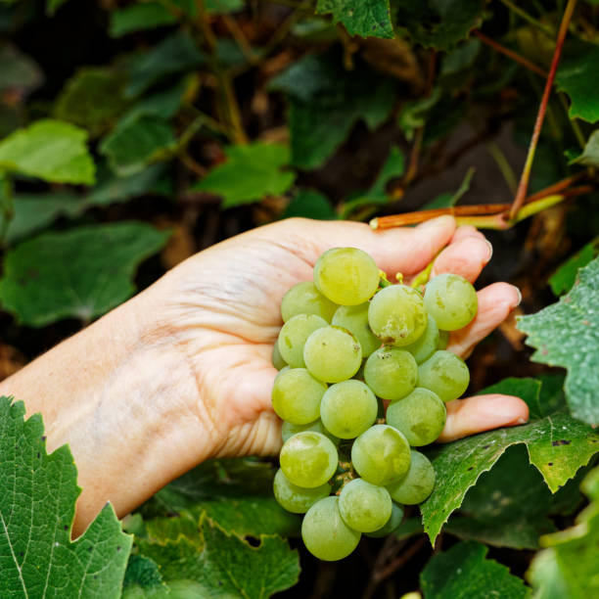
distance camera the green grape at (346, 276)
Use a full sentence.
The camera's distance to the green grape at (346, 276) comes out to 35.8 centimeters.
From the camera, how far is the bunch of green grapes at (363, 394)? Use a full sentence.
The z-distance from the camera to the bunch of green grapes at (363, 394) is 35.0 centimeters.
Estimate depth: the spot at (270, 241). Use a full sentence.
The range from the camera to the spot at (270, 241) is 42.1 centimeters.
How far into the scene is the spot at (184, 366), counting from the camera? Use a full sentence.
The spot at (184, 366) appears at a camera distance of 41.8 centimeters.
